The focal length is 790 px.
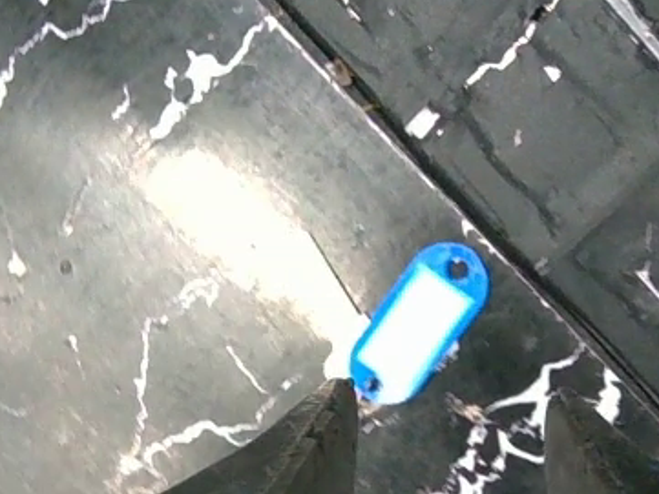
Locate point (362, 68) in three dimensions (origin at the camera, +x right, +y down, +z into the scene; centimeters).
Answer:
(1.0, -4.7, 21.5)

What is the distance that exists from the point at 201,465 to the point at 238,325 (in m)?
0.042

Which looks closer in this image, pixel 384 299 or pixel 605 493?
pixel 605 493

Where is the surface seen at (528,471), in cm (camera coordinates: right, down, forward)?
(5.6, 6.3, 21.4)

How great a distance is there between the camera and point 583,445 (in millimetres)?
100

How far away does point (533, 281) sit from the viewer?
0.213 m

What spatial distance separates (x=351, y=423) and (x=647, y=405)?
0.387 ft

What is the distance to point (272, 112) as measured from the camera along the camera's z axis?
0.217 meters

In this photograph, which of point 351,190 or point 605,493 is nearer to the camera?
point 605,493

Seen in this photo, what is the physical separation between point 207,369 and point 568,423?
13.3 centimetres

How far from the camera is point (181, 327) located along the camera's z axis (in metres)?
0.225

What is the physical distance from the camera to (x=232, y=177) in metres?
0.220

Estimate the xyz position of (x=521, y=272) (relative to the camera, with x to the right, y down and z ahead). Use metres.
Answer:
(0.053, 0.007, 0.213)

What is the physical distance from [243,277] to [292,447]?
4.66 inches

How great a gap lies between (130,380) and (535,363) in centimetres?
11.3

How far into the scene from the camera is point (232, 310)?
223 mm

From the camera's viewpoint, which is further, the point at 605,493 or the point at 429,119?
the point at 429,119

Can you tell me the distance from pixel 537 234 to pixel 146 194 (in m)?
0.106

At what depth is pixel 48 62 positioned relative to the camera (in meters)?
0.226

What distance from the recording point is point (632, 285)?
20.8 centimetres

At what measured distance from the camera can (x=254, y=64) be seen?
0.217 m
